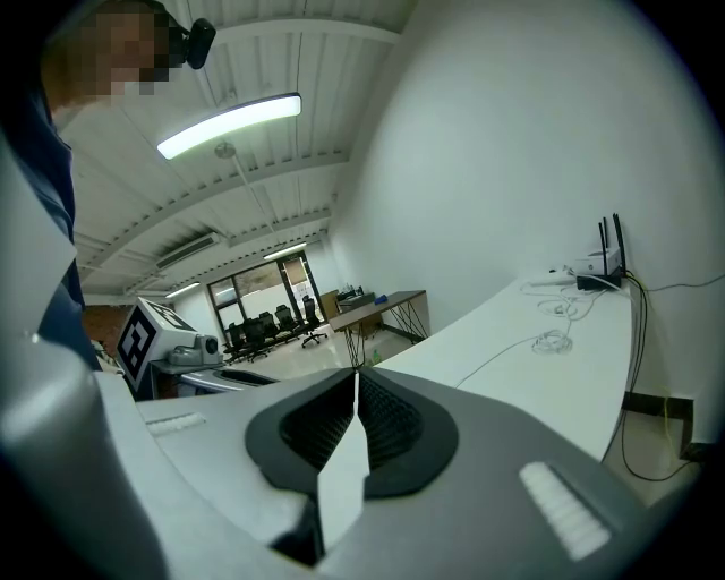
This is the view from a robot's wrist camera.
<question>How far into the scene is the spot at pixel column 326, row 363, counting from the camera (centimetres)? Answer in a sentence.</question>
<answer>In this image, the depth of the spot at pixel column 326, row 363 is roughly 245.7 cm.</answer>
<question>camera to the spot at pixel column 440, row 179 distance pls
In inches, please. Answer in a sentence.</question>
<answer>The distance from the camera to the spot at pixel column 440, row 179 is 40.8 in.</answer>
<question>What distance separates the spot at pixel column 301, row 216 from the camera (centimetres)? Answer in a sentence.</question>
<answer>From where the picture was taken, the spot at pixel column 301, row 216 is about 351.2 cm away.</answer>
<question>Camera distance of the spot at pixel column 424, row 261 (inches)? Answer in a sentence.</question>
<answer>The z-distance from the camera to the spot at pixel column 424, row 261 is 60.3 in.</answer>
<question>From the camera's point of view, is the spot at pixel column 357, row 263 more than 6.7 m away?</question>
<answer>nope</answer>
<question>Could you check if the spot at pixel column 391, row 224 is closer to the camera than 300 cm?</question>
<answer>yep</answer>
